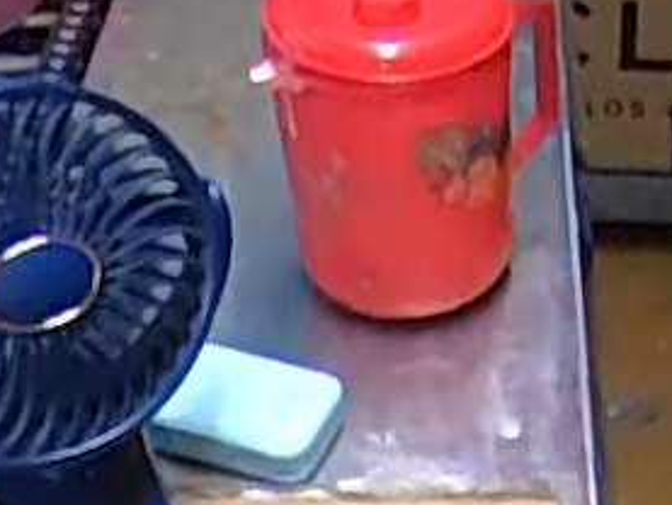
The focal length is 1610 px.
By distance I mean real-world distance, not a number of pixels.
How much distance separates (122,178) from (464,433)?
0.221 m

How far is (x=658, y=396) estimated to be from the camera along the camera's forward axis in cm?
164.3

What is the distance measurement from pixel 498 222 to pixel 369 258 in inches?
2.61

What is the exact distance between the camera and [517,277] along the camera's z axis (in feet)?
2.658

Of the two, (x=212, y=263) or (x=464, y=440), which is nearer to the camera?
(x=212, y=263)

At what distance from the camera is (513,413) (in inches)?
28.14

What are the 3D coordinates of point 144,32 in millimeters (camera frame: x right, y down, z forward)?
(-120, -137, 1006)

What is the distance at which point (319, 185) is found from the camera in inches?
28.02

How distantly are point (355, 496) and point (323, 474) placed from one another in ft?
0.062

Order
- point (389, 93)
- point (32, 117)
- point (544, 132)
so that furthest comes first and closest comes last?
point (544, 132) > point (389, 93) > point (32, 117)

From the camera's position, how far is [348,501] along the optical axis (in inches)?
26.76

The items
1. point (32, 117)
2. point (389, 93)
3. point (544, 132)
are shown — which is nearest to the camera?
point (32, 117)

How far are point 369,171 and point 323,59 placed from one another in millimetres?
62

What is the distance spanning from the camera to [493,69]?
0.690 metres

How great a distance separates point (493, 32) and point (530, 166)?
149 mm

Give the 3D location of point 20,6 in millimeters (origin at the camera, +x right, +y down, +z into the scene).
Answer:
(-217, -169, 1106)

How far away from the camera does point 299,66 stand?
67.6cm

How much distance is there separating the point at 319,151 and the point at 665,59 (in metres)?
1.061

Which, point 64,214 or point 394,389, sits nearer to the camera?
point 64,214

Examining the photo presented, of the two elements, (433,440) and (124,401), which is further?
(433,440)

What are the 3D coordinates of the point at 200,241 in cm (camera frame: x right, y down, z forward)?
(-5.0, -0.4, 59.2)

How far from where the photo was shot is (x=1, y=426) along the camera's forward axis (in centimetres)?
57.1

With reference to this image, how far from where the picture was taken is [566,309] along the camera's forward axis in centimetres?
74.9
